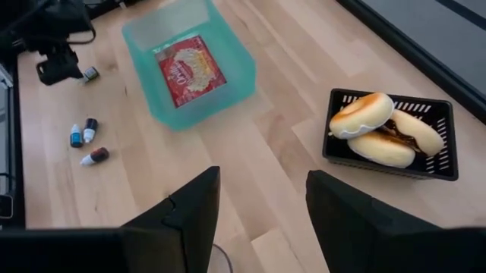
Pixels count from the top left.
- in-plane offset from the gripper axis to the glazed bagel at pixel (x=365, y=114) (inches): 5.5 to the right, then 1.1 down
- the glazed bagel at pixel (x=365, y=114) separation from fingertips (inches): 9.5
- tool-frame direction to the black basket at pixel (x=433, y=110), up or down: down
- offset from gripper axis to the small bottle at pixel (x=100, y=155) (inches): 10.1 to the left, then 5.1 down
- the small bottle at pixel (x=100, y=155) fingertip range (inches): 16.2
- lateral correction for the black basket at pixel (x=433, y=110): right
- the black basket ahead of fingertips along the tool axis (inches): 9.1
